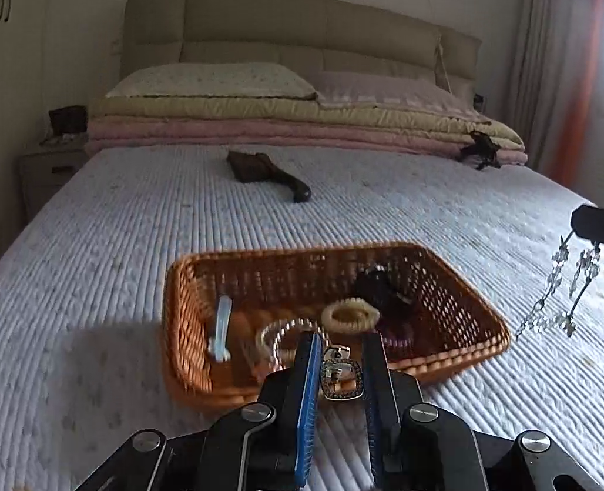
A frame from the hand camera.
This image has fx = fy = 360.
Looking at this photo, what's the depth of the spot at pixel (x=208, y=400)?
208 millimeters
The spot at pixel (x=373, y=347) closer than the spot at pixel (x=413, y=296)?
yes
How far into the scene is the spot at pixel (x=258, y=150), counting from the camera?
1022 millimeters
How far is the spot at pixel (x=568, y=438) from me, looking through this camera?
234 millimeters
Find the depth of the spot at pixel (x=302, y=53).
1531 millimeters
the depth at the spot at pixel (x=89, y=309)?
354 millimeters
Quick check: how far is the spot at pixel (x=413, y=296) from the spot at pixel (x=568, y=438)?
240 millimeters
